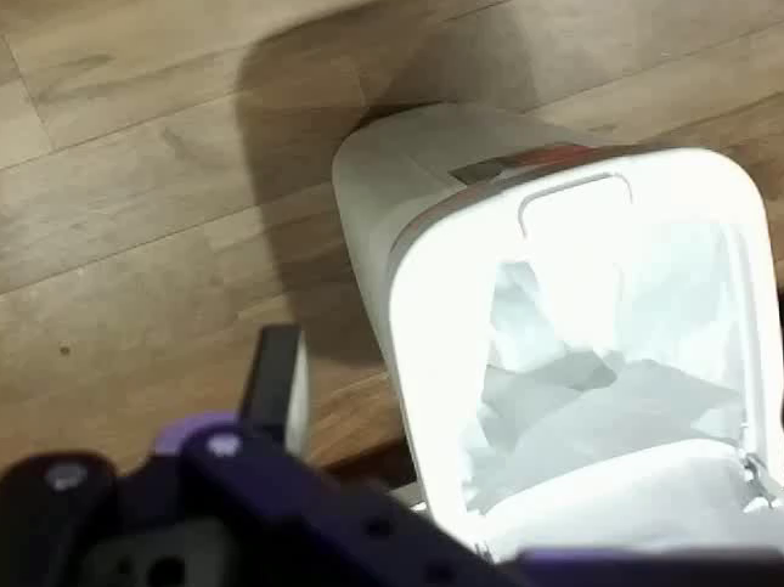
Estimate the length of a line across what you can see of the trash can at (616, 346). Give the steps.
Real span ≈ 31.7 cm
Opposite edges: (400, 403), (777, 304)
Span in the image = sqrt((777 - 400)^2 + (403 - 304)^2) = 390 px
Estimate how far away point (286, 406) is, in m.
0.128
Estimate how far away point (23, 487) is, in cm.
10.4
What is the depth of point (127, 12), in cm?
111.2
